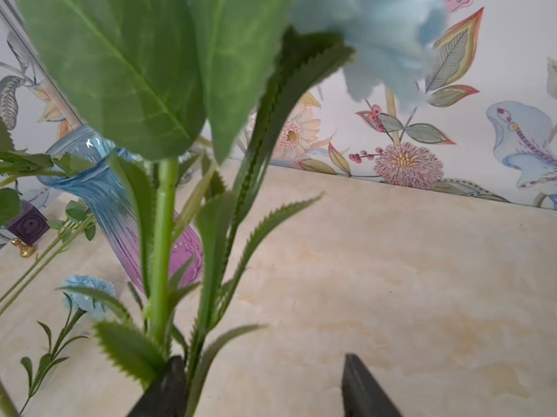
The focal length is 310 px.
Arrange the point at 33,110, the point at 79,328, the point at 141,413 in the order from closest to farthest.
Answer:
the point at 141,413, the point at 79,328, the point at 33,110

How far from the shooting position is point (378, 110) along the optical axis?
1.348ft

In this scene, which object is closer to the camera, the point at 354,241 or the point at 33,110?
the point at 354,241

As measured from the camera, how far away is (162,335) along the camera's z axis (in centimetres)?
8.7

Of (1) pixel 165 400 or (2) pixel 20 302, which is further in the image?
(2) pixel 20 302

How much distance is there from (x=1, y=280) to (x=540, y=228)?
0.84 metres

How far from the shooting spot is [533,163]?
37.9 cm

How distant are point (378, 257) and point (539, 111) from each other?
0.729ft

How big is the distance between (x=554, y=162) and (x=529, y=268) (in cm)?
11.8

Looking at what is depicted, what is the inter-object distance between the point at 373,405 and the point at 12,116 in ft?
2.79

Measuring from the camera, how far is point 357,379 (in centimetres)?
8.9

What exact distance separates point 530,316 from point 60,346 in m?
0.58

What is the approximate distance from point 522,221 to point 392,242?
0.15 metres

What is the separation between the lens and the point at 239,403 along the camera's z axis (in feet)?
1.08

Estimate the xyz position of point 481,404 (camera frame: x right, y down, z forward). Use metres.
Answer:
(0.180, 0.164, 0.291)

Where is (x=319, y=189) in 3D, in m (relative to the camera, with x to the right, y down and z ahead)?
(0.065, -0.030, 0.508)

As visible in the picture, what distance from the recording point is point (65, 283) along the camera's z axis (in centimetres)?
49.7

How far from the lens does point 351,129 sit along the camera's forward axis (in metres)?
0.45

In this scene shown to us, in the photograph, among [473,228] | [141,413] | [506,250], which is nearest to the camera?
[141,413]

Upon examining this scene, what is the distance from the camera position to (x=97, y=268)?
505 mm

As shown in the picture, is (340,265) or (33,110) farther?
(33,110)

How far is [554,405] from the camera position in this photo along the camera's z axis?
0.921 ft

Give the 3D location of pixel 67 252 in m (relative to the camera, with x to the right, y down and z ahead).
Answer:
(-0.389, 0.076, 0.548)
